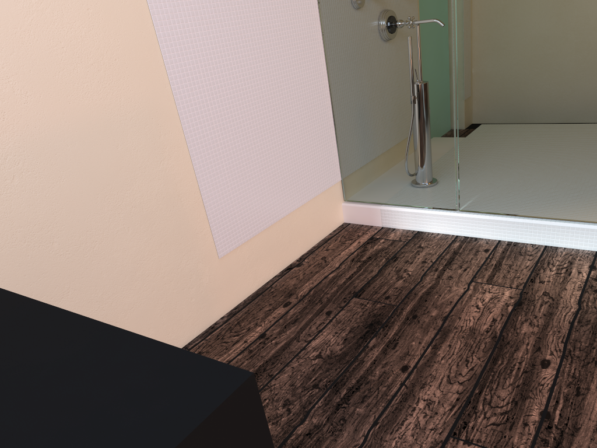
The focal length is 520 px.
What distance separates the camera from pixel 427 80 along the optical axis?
2435 millimetres

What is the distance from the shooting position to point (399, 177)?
275 cm

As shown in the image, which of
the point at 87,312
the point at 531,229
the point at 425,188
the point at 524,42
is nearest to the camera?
the point at 87,312

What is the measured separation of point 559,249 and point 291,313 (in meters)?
1.29

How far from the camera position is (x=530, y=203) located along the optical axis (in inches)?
95.8

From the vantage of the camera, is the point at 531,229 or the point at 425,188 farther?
the point at 425,188

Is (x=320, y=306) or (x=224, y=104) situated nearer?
(x=224, y=104)

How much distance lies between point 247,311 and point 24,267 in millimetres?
1001

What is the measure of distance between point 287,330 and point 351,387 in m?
0.45

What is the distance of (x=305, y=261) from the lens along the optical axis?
8.77 feet

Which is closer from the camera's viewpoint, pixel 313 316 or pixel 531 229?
pixel 313 316

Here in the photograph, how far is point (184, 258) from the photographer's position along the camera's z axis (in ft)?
6.71

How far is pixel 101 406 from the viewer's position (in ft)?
2.06

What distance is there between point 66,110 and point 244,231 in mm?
952

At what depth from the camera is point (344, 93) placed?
2.70 meters

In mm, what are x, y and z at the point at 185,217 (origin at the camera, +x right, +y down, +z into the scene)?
(-442, -107, 2013)

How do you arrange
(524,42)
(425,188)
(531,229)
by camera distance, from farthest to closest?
1. (425,188)
2. (531,229)
3. (524,42)

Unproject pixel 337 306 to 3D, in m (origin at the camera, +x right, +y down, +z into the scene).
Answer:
(0.17, 0.27, 2.23)

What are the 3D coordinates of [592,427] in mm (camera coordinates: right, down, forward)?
(839, 520, 1473)

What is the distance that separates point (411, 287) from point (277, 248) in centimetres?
68

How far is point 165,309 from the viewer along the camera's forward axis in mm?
2005

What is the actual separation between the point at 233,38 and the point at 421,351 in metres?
1.44

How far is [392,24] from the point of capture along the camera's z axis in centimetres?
241
